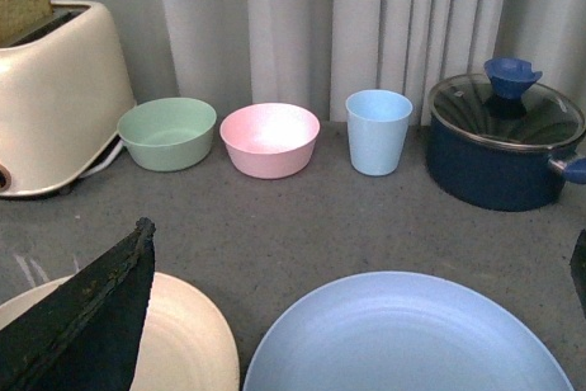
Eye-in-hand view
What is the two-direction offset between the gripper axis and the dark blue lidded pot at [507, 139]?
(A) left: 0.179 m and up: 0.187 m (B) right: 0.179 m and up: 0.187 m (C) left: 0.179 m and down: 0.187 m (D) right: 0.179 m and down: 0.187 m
D

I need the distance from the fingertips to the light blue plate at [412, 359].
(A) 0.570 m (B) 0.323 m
B

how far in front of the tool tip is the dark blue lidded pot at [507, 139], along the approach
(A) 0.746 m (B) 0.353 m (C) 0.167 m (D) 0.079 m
B

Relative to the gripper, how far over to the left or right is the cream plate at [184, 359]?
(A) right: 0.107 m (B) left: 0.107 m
B

